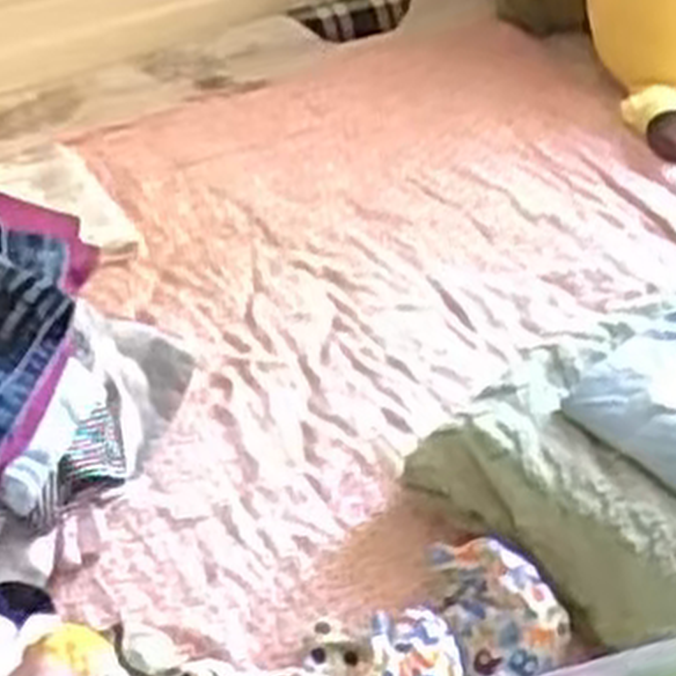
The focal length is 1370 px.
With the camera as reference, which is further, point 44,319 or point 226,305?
point 226,305

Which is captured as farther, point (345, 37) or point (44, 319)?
point (345, 37)

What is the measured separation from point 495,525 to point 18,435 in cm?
33.9

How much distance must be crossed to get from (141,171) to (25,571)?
585mm

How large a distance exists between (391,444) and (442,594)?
20.7cm

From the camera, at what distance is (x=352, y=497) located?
1.076 meters

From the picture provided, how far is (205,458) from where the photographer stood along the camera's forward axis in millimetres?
1095

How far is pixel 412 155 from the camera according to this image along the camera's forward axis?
1.470m

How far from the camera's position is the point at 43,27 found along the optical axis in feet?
4.874

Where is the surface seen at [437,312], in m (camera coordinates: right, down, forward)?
(0.092, -0.023, 1.274)

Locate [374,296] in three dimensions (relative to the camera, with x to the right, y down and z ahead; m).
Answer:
(0.034, -0.038, 1.283)

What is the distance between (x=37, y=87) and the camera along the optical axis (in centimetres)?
151.0

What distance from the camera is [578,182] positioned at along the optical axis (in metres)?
1.459

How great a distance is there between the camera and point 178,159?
1.427 meters

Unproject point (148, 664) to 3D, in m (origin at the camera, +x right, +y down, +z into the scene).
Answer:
(-0.127, 0.218, 0.913)

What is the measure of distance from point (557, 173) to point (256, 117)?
0.332 metres

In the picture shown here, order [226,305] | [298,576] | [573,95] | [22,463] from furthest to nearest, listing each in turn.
[573,95] > [226,305] > [298,576] > [22,463]

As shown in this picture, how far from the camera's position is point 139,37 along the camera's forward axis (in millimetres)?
1557

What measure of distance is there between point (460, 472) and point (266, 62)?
2.489 ft

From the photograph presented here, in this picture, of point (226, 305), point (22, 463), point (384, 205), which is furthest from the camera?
point (384, 205)

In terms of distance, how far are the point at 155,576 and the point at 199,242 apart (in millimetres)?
456

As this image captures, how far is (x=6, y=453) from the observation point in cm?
89.3

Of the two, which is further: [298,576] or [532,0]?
[532,0]
